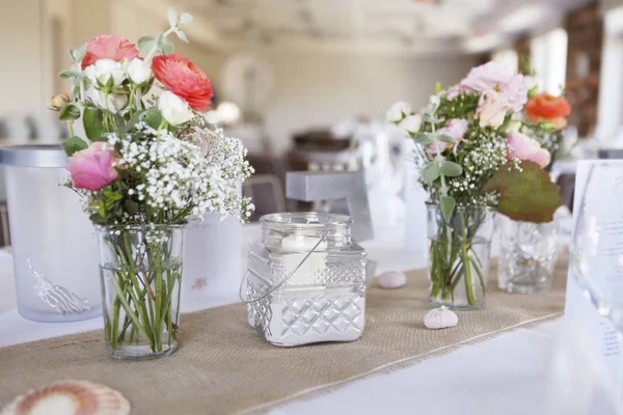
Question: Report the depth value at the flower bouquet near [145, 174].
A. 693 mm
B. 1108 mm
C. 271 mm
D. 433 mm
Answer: A

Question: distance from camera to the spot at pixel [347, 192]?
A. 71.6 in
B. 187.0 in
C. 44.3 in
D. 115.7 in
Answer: C

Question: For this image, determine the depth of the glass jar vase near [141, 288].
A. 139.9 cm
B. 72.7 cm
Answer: B

